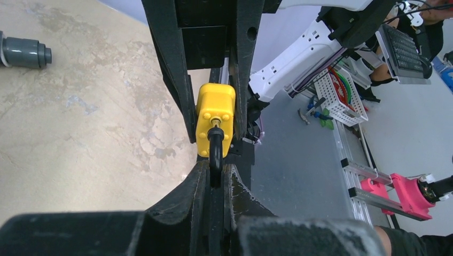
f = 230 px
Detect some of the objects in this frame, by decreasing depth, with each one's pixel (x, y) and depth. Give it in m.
- white plastic basket: [324, 86]; 0.964 m
- pink plastic bracket: [379, 189]; 0.852 m
- pink plastic bracket: [412, 200]; 0.847 m
- black keyboard: [403, 48]; 0.667 m
- gray plastic cylinder: [17, 52]; 0.413 m

